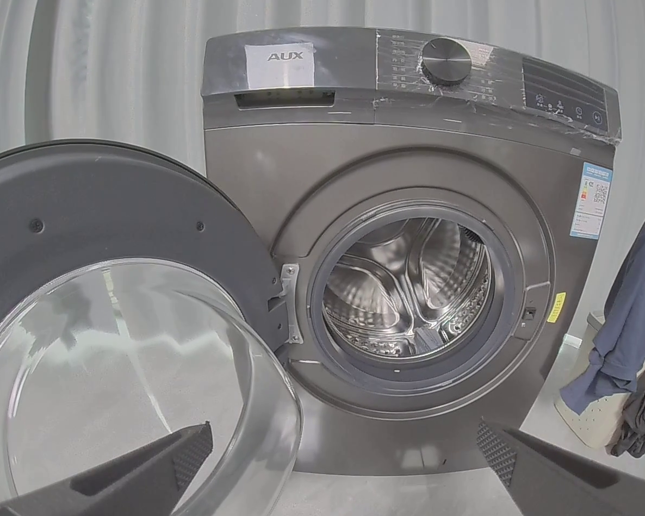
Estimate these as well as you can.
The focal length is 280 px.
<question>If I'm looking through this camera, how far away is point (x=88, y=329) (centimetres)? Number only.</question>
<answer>16.2</answer>
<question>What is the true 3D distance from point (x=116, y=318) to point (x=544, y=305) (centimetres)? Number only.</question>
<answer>55.4</answer>
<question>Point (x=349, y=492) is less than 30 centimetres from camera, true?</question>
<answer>no</answer>
